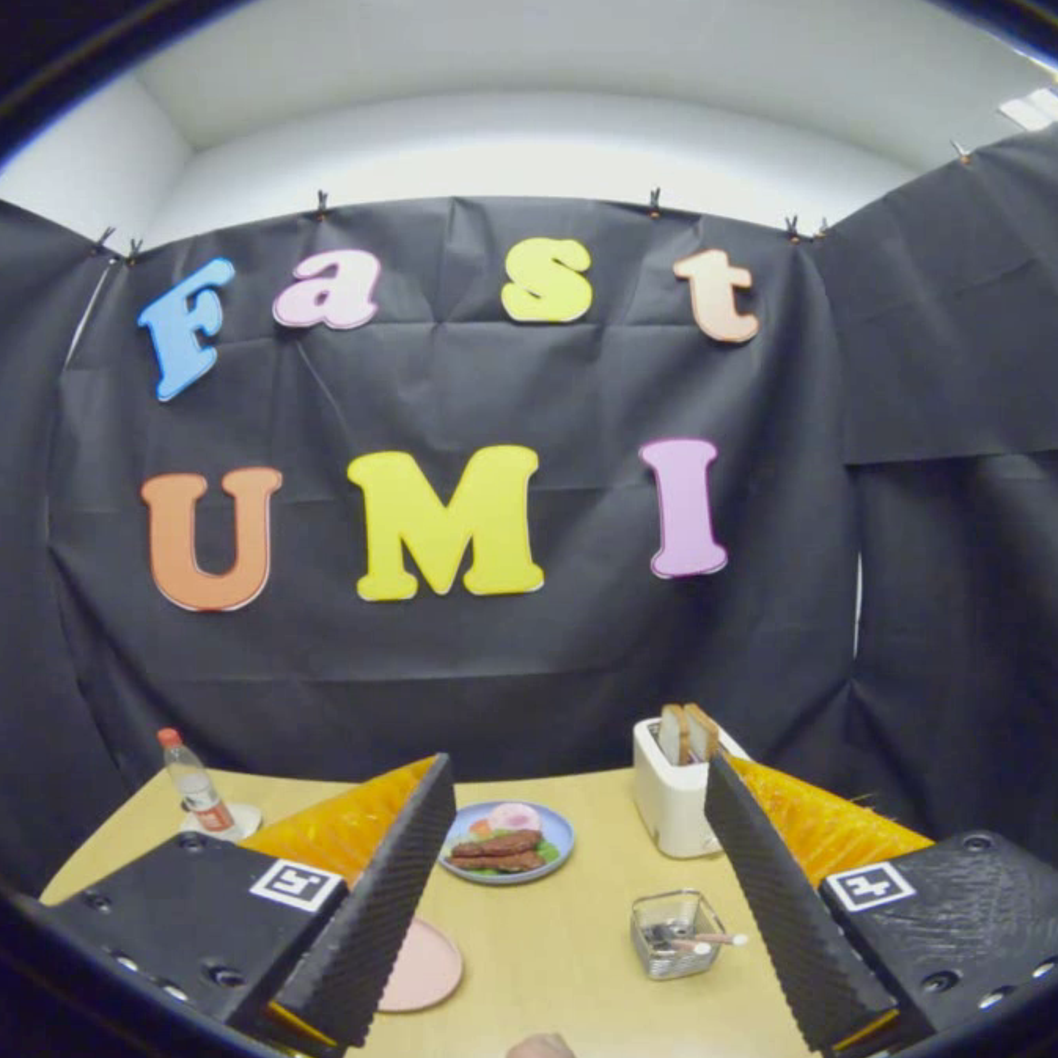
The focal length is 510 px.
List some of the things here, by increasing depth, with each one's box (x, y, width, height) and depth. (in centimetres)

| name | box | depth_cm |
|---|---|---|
| orange letter | [141, 467, 140, 145] | 78.2 |
| pink letter | [272, 250, 108, 80] | 84.7 |
| yellow letter | [347, 445, 197, 157] | 93.3 |
| yellow letter | [501, 237, 92, 85] | 94.5 |
| black curtain | [50, 200, 805, 578] | 97.0 |
| pink letter | [640, 439, 88, 140] | 99.0 |
| orange letter | [674, 248, 85, 96] | 100.0 |

